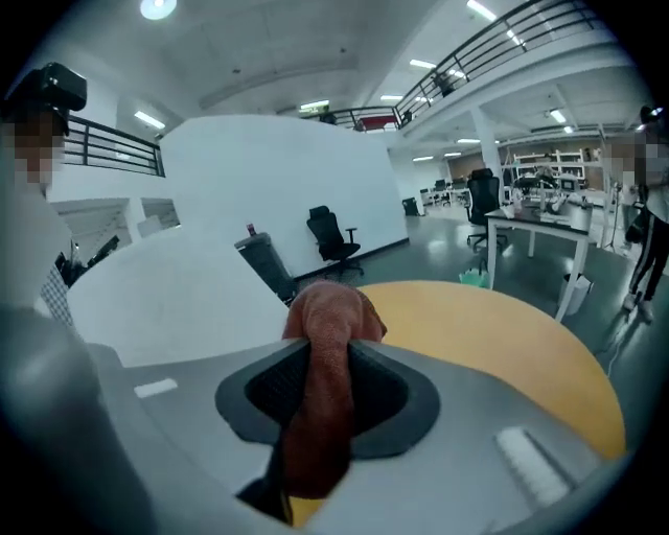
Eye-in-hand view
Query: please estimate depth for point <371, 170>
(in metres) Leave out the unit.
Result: 2.41
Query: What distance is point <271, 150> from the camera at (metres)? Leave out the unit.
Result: 1.95
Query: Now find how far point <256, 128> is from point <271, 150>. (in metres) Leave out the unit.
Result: 0.48
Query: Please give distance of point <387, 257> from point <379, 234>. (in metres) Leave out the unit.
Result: 0.46
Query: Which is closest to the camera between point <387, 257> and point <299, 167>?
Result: point <299, 167>
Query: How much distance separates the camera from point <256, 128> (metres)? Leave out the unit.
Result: 1.80
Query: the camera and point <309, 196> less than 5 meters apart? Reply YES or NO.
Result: YES
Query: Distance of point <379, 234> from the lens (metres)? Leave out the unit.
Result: 2.70
